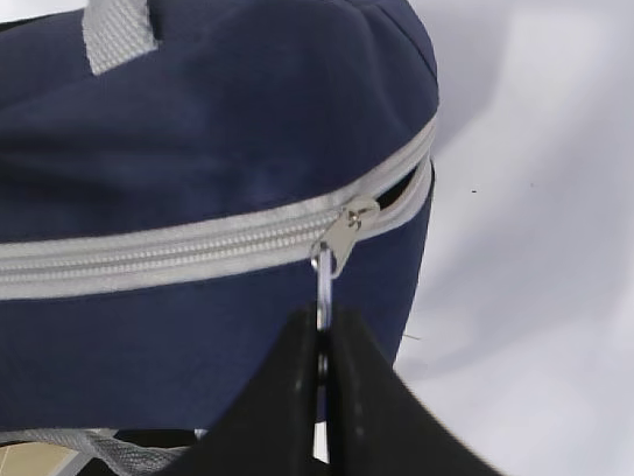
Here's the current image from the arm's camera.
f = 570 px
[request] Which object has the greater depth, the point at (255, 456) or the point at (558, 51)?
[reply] the point at (558, 51)
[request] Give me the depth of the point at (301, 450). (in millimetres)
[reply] approximately 72 millimetres
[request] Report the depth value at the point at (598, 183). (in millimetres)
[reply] approximately 316 millimetres
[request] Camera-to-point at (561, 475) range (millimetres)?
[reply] approximately 316 millimetres
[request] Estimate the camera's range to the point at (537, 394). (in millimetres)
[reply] approximately 320 millimetres
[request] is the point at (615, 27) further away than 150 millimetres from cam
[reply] yes
